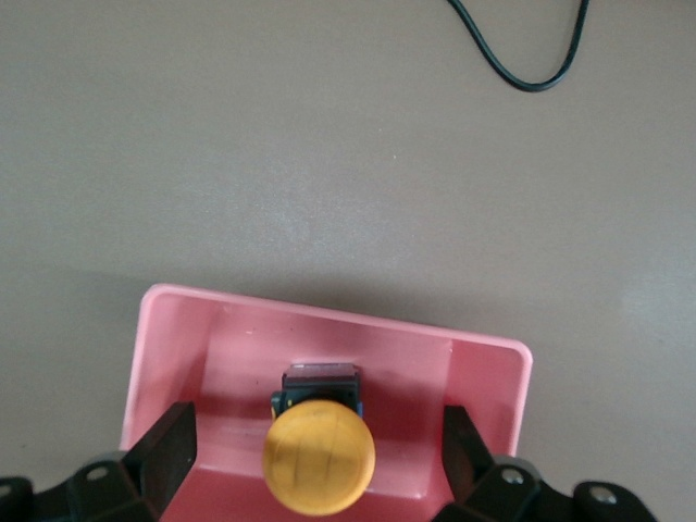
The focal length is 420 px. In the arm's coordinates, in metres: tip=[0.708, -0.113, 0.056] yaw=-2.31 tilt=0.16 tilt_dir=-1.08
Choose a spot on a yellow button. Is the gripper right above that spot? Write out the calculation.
Yellow button: pixel (320, 445)
Where the gripper would land: (323, 415)
Error right in the picture: about -0.001 m
Error up in the picture: about -0.002 m
Picture right, in the arm's axes = (cos(yaw), sin(yaw)) = (cos(-2.31), sin(-2.31)) = (-0.674, -0.739)
Picture up, in the arm's axes = (-sin(yaw), cos(yaw)) = (0.739, -0.674)
Move = error right * picture right + error up * picture up = -0.001 * (-0.674, -0.739) + (-0.002) * (0.739, -0.674) = (-0.001, 0.002) m
Target = tip + move = (0.708, -0.113) + (-0.001, 0.002) = (0.707, -0.111) m
Distance to move = sqrt((-0.001)^2 + 0.002^2) = 0.002 m
Lined up (within 0.02 m)? 0.002 < 0.02, so yes
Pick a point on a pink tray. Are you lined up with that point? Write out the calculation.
Pink tray: pixel (215, 350)
Where the gripper would land: (323, 415)
Error right in the picture: about -0.054 m
Error up in the picture: about 0.017 m
Picture right, in the arm's axes = (cos(yaw), sin(yaw)) = (cos(-2.31), sin(-2.31)) = (-0.674, -0.739)
Picture up, in the arm's axes = (-sin(yaw), cos(yaw)) = (0.739, -0.674)
Move = error right * picture right + error up * picture up = -0.054 * (-0.674, -0.739) + 0.017 * (0.739, -0.674) = (0.049, 0.028) m
Target = tip + move = (0.708, -0.113) + (0.049, 0.028) = (0.757, -0.085) m
Distance to move = sqrt(0.049^2 + 0.028^2) = 0.056 m
Lined up (within 0.02 m)? 0.056 >= 0.02, so no
